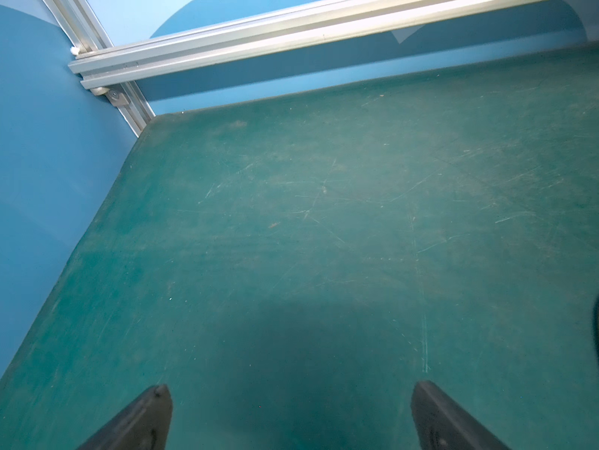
Need depth of pixel (267, 94) from the camera. Measure in cm.
=> 39.7 centimetres
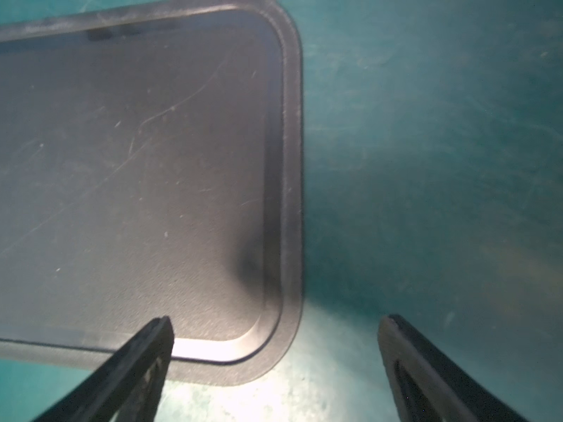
Need depth of pixel (445, 63) from the camera. Measure in cm.
=> 12.9 centimetres
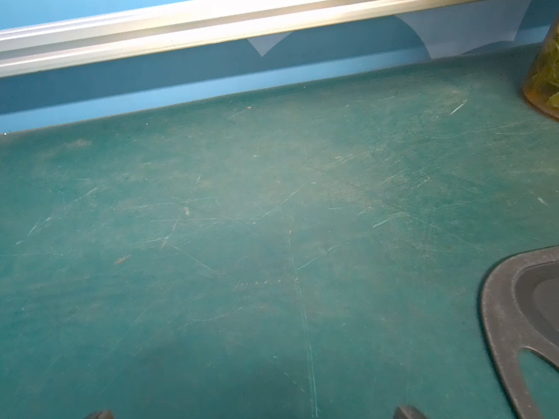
Need depth of pixel (521, 22) from the camera. Measure in cm.
=> 41.9 centimetres
